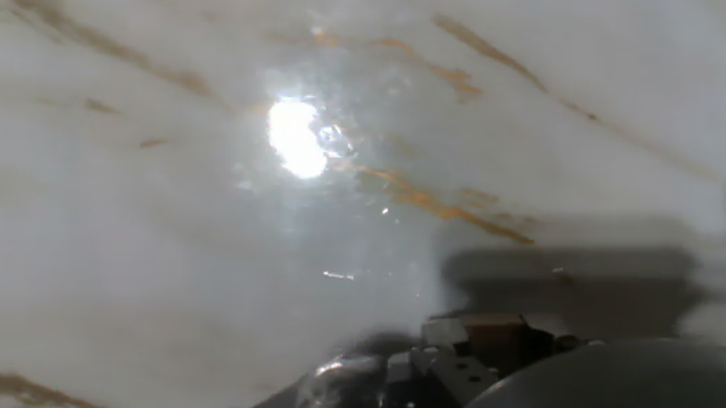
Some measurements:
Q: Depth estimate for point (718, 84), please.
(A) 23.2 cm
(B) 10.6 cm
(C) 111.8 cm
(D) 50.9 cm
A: A
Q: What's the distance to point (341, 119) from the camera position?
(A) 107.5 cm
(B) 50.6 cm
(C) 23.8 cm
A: C
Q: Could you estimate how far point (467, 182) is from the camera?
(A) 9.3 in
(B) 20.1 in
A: A
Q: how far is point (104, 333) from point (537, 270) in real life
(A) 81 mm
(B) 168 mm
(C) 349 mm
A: B
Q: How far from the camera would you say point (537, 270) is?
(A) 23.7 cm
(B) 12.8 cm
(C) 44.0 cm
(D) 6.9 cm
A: A
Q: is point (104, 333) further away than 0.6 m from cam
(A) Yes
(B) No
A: B
